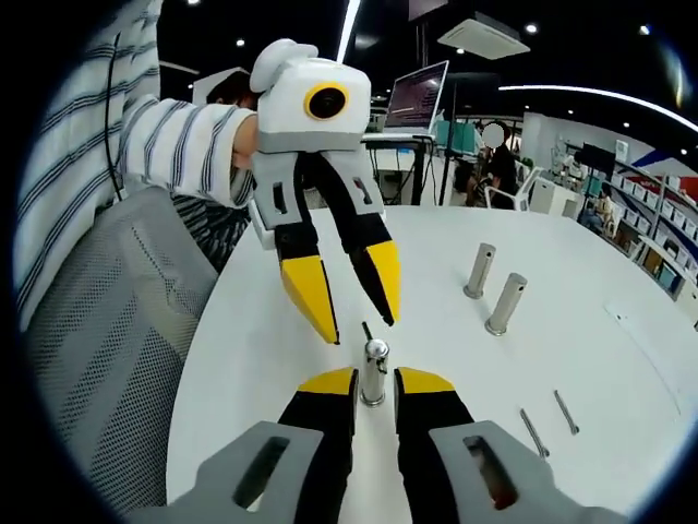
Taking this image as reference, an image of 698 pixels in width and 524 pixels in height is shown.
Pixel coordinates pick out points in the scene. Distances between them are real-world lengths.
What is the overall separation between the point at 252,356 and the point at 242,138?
19.0 centimetres

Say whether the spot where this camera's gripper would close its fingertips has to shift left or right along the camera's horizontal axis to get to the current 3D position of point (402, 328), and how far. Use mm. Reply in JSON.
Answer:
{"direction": "right", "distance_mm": 32}

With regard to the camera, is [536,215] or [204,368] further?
[536,215]

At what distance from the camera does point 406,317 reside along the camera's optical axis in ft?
0.744

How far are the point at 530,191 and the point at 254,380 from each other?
3687mm

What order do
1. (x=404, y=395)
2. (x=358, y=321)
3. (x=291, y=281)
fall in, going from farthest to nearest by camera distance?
(x=358, y=321) → (x=291, y=281) → (x=404, y=395)

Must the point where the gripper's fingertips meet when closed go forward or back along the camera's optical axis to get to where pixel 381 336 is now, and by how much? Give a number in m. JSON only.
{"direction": "forward", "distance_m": 0.079}

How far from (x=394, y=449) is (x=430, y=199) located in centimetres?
213.0

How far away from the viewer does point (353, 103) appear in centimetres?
11.7

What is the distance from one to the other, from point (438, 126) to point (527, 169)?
6.987 ft

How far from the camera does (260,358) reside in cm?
17.3

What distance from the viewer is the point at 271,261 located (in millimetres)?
310

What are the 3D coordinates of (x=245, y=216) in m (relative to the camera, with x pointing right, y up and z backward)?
(-0.466, 0.194, -0.802)

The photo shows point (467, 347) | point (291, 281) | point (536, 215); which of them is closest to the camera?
point (291, 281)

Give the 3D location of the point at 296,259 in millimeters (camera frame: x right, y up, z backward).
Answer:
(-36, 4, -116)

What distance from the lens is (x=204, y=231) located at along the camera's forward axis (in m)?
0.557

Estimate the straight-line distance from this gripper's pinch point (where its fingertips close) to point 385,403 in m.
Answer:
0.045

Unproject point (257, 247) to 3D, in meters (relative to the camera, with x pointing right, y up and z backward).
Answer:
(-0.175, 0.031, -0.346)

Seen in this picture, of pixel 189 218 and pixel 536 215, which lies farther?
pixel 536 215

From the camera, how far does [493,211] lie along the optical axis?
1.909 feet

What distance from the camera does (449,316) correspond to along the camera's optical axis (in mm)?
229

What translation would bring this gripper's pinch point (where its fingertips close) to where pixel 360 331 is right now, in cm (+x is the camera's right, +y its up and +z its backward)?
(-0.9, 0.1, -8.5)

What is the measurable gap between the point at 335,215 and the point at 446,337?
150mm

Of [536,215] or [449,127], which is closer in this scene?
[536,215]

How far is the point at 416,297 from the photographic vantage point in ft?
0.834

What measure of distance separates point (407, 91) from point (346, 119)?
2.289 feet

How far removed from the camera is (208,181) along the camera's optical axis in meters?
0.169
